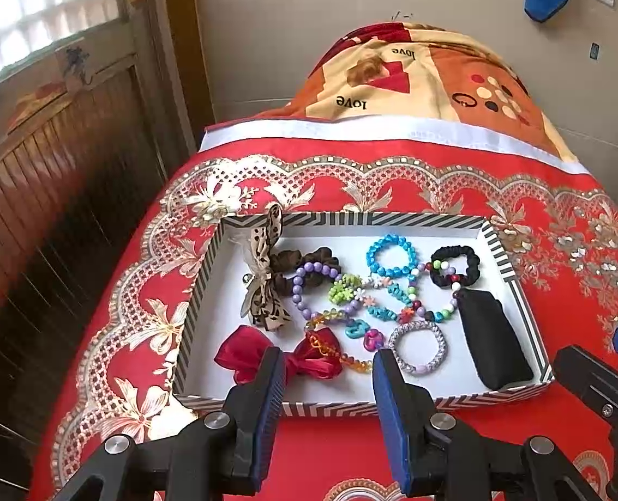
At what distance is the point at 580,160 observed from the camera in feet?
2.46

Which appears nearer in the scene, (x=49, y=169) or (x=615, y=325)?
(x=615, y=325)

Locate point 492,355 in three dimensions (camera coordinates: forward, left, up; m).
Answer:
(0.252, -0.160, -0.089)

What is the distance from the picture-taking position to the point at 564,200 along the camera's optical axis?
43.9 centimetres

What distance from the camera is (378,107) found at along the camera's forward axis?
52.1 cm

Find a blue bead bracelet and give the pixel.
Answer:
(371, 255)

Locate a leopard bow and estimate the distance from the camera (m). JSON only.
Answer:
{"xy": [265, 278], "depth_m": 0.343}

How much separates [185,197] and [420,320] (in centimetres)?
37.7

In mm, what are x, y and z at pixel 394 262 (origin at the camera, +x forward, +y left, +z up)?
(374, -97, -13)

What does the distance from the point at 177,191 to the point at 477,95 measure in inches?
22.49

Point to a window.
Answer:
[9,0]

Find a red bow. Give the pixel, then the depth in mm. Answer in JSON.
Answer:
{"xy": [250, 353], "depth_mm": 276}

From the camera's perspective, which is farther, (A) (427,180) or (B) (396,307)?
(A) (427,180)

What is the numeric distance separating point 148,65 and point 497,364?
78.1cm

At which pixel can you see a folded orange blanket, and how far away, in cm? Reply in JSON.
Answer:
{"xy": [418, 81], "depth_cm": 54.0}

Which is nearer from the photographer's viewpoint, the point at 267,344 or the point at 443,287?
the point at 267,344

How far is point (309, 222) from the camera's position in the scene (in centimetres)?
39.7

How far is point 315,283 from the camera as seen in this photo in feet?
1.15

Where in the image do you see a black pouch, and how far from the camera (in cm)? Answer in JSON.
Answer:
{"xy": [492, 348], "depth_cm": 25.5}

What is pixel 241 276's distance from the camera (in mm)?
370

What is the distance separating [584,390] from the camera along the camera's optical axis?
3.64 inches

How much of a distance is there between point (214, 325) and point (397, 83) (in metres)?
0.50

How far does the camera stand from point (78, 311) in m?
0.45
